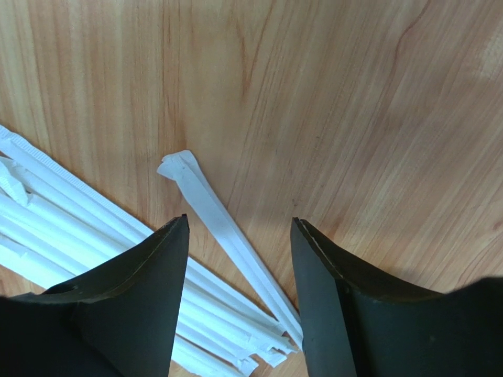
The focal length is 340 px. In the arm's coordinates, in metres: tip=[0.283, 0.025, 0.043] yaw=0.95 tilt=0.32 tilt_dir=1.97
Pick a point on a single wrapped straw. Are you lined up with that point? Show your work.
Single wrapped straw: at (230, 236)
Going straight down, the gripper lands at: (228, 187)
Error right in the image ≈ 0.000 m
Error up in the image ≈ -0.031 m
Image right, in the arm's axes = (cos(yaw), sin(yaw)) = (cos(0.95), sin(0.95)) = (0.582, 0.813)
Image up, in the arm's axes = (-sin(yaw), cos(yaw)) = (-0.813, 0.582)
Move = error right × image right + error up × image up = 0.000 × (0.582, 0.813) + (-0.031) × (-0.813, 0.582) = (0.025, -0.018) m
Target = tip + move = (0.283, 0.025) + (0.025, -0.018) = (0.308, 0.007) m
Length of the move = √(0.025² + (-0.018)²) = 0.031 m
Lined up (within 0.02 m)? 0.031 ≥ 0.02, so no
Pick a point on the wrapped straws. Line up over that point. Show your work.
Wrapped straws: at (26, 204)
Going straight down, the gripper lands at: (228, 187)
Error right in the image ≈ -0.095 m
Error up in the image ≈ 0.004 m
Image right, in the arm's axes = (cos(yaw), sin(yaw)) = (cos(0.95), sin(0.95)) = (0.582, 0.813)
Image up, in the arm's axes = (-sin(yaw), cos(yaw)) = (-0.813, 0.582)
Move = error right × image right + error up × image up = -0.095 × (0.582, 0.813) + 0.004 × (-0.813, 0.582) = (-0.059, -0.075) m
Target = tip + move = (0.283, 0.025) + (-0.059, -0.075) = (0.224, -0.050) m
Length of the move = √((-0.059)² + (-0.075)²) = 0.095 m
Lined up before moving (within 0.02 m)? 0.095 ≥ 0.02, so no
